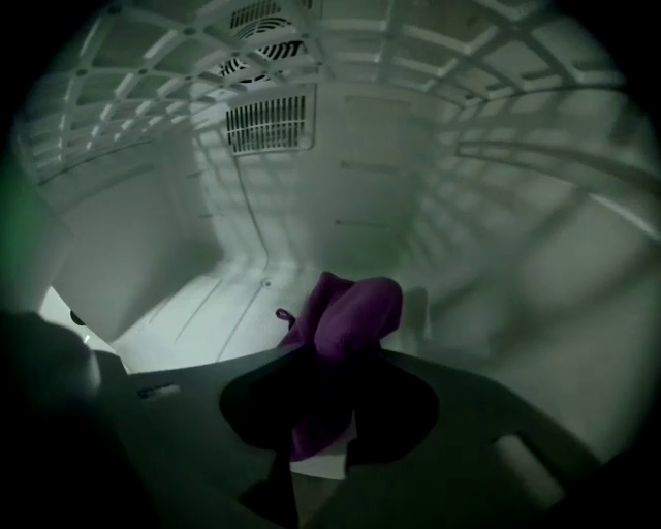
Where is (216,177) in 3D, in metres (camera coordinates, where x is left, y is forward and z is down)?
(0.139, 0.147, -0.108)

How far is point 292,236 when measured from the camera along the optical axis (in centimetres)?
18.9

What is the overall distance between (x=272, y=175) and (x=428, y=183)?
15.5 centimetres

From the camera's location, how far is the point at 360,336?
8.8cm

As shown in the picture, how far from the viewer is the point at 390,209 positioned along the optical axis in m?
0.149

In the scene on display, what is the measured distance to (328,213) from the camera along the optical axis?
0.163m

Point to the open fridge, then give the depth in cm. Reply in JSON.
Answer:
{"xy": [341, 197], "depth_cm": 15.0}

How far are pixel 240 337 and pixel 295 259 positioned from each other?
0.119m

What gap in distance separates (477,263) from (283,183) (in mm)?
177

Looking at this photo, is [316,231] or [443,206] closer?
[443,206]

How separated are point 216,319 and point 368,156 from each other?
0.239 meters

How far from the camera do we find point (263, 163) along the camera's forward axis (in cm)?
13.6

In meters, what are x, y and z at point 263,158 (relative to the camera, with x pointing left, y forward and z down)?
(0.069, 0.132, -0.110)

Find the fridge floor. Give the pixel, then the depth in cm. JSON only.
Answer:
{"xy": [201, 321], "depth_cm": 15.2}

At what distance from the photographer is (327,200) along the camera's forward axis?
15.5cm

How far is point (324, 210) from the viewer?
0.530 ft

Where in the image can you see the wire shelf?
(444,73)

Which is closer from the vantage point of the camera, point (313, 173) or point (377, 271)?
point (313, 173)

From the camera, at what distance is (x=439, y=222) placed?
11.2cm

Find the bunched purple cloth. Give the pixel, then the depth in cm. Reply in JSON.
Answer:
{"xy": [351, 309], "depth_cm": 9.3}
